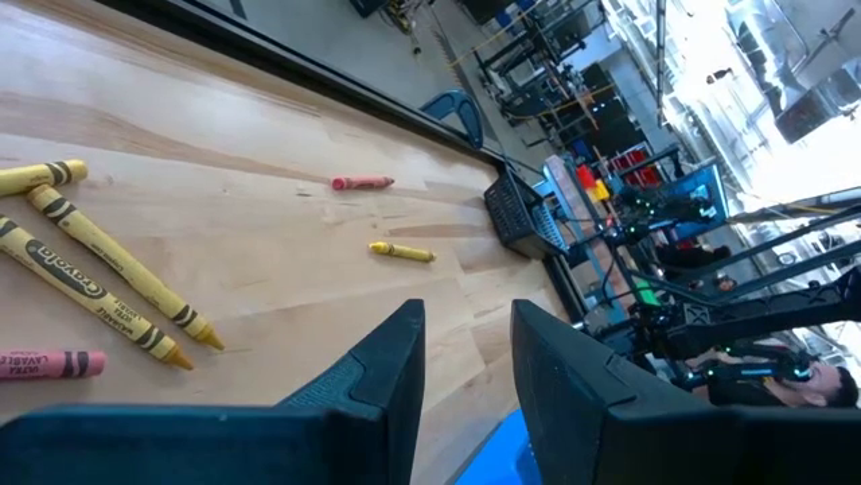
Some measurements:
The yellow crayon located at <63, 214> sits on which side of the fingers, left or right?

Left

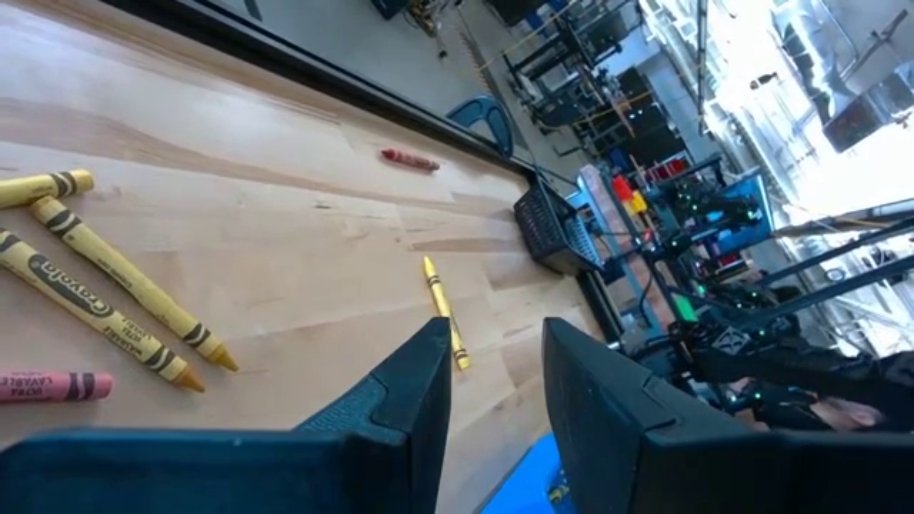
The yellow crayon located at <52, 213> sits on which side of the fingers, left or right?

Left

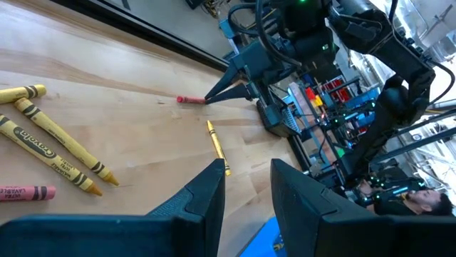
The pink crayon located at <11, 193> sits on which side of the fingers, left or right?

Left

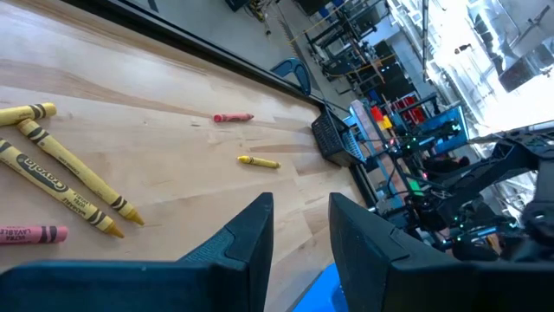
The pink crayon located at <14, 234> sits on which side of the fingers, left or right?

Left

